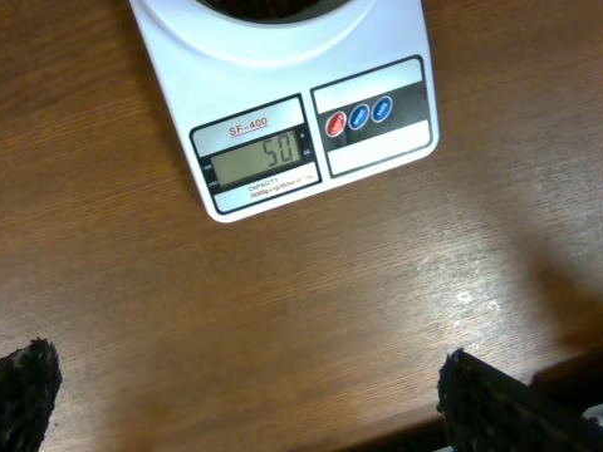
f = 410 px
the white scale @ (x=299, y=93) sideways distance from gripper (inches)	right by 1
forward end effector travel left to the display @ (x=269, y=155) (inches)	7
